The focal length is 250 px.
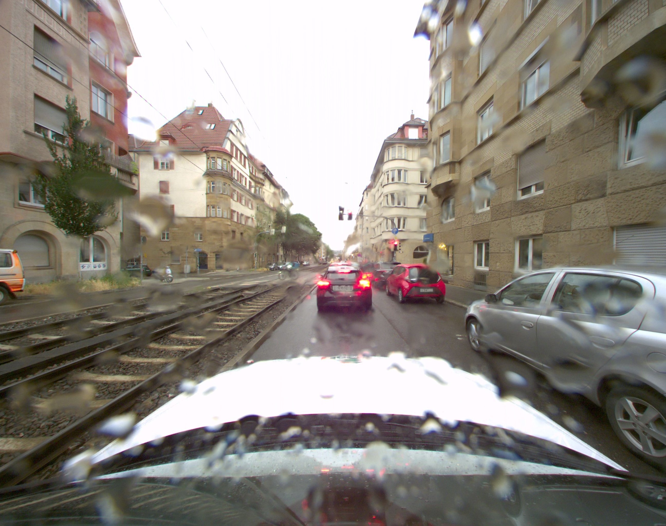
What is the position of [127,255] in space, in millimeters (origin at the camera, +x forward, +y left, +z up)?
(36147, 30441, 868)

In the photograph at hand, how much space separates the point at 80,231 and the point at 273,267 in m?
32.4

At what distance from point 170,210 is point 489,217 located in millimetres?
38268

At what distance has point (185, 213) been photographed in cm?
3449

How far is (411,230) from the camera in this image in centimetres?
3431

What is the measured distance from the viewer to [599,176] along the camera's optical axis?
6502 millimetres

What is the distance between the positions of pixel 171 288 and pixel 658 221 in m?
19.0

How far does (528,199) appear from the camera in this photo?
888 cm

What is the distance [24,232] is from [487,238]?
75.6ft

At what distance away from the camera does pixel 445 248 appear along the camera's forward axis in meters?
17.1

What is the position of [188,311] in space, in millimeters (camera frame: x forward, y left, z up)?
(7683, 4609, -1509)

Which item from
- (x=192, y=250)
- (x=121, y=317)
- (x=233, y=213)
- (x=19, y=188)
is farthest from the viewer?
(x=233, y=213)

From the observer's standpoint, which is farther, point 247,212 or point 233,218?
point 247,212

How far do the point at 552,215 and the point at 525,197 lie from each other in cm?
172

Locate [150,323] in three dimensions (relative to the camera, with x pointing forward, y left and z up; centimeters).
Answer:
(600, 449, -148)

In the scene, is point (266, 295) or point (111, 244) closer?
point (266, 295)

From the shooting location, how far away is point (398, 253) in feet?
112

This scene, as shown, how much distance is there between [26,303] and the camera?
915 cm

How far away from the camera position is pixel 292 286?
1673 cm

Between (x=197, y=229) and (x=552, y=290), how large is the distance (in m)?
39.1

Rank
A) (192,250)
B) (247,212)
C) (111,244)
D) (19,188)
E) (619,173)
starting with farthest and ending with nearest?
(247,212)
(192,250)
(111,244)
(19,188)
(619,173)

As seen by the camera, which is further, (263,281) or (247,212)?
(247,212)

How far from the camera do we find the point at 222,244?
34.8 m
